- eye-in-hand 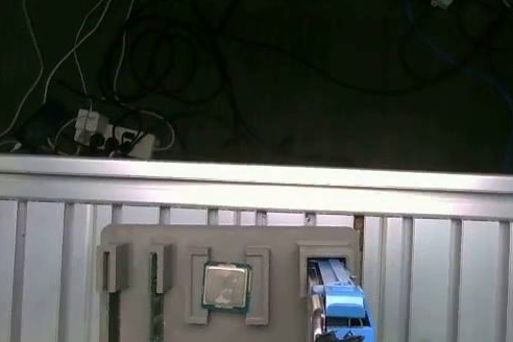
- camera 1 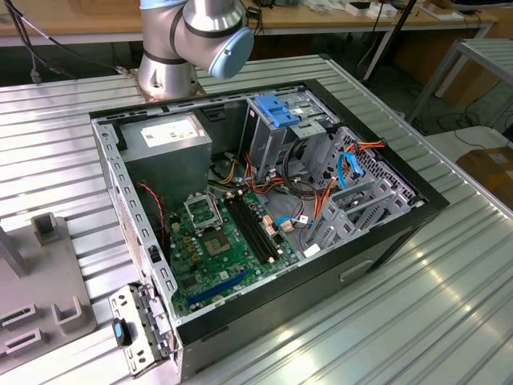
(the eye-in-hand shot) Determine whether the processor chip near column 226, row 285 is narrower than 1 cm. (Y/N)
N.

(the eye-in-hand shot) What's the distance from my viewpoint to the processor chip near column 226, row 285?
31 cm.

